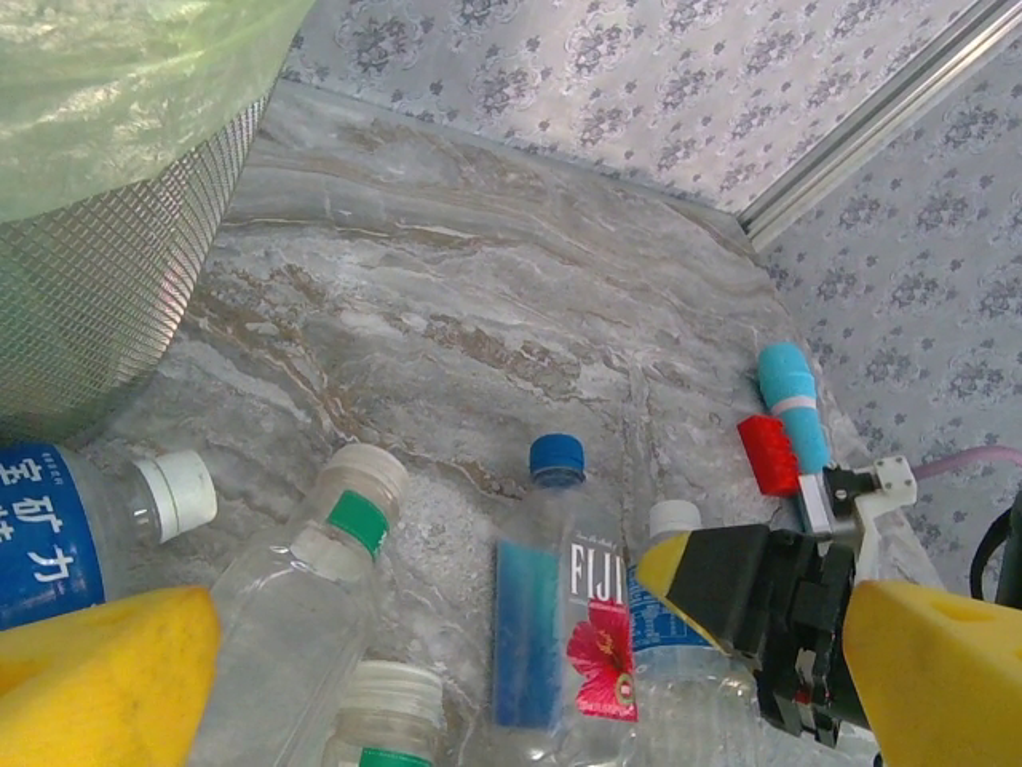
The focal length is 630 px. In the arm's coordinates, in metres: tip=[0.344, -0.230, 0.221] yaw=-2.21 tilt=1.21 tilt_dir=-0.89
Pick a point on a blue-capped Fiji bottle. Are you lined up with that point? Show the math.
Blue-capped Fiji bottle: at (594, 600)
Going straight down, the gripper lands at: (267, 753)
Offset right in the image ≈ 0.131 m
Offset up in the image ≈ 0.075 m
Image right, in the arm's axes = (cos(yaw), sin(yaw)) = (cos(-2.21), sin(-2.21)) = (-0.597, -0.803)
Image up, in the arm's axes = (-sin(yaw), cos(yaw)) = (0.803, -0.597)
Move = offset right × image right + offset up × image up = 0.131 × (-0.597, -0.803) + 0.075 × (0.803, -0.597) = (-0.018, -0.150) m
Goal = tip + move = (0.344, -0.230) + (-0.018, -0.150) = (0.326, -0.380) m
Distance to move = √((-0.018)² + (-0.150)²) = 0.151 m
Lined up (within 0.02 m)? 0.151 ≥ 0.02, so no
